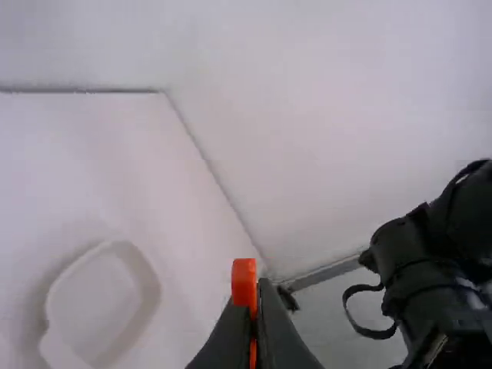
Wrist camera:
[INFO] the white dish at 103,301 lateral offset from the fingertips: left: 0.223 meters
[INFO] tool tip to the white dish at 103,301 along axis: 0.253 meters
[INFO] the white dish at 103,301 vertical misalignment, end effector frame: down: 0.276 meters
